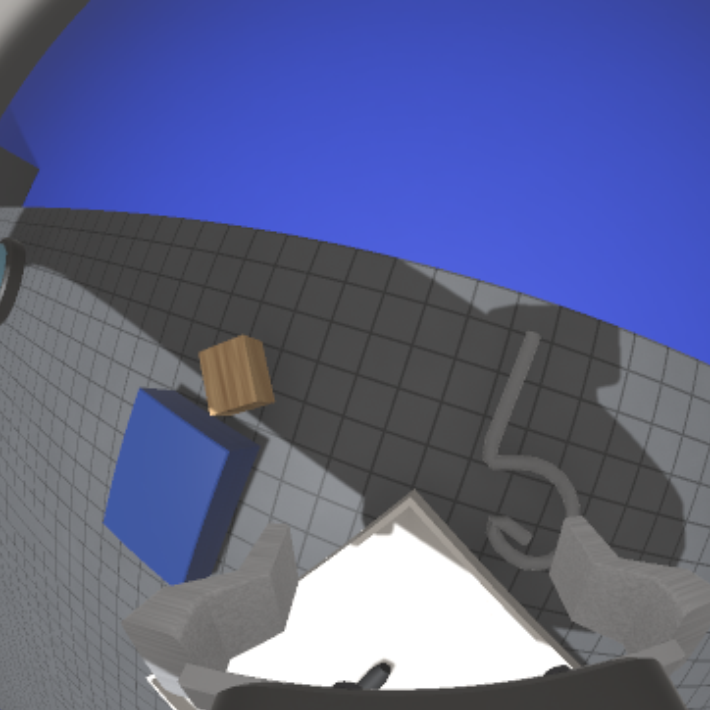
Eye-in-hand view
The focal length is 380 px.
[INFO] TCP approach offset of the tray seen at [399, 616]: 4.5 cm.
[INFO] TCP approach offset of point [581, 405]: 6.9 cm.
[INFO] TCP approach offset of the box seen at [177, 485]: 5.5 cm.
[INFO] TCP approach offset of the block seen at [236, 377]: 7.8 cm.
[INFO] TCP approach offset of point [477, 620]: 3.9 cm.
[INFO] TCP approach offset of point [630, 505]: 5.0 cm.
